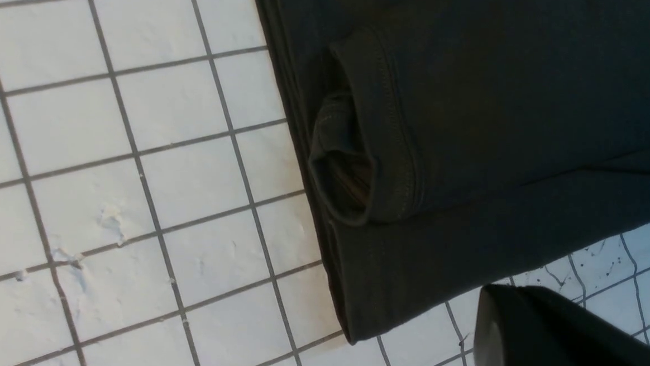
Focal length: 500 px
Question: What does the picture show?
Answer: A dark, folded piece of clothing lies on a white surface with dark grid lines, with part of a dark gripper at the lower right.

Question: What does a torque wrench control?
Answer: It controls how tightly a bolt or nut is turned.

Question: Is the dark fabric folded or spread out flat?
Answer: The dark fabric is folded over itself.

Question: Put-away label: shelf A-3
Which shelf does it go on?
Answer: It goes on shelf A-3.

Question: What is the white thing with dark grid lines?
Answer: A tiled surface

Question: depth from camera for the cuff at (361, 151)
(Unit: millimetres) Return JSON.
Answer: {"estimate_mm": 245}

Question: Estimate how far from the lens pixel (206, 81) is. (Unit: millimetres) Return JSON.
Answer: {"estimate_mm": 259}

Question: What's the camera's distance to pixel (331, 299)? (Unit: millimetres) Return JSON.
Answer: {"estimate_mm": 274}

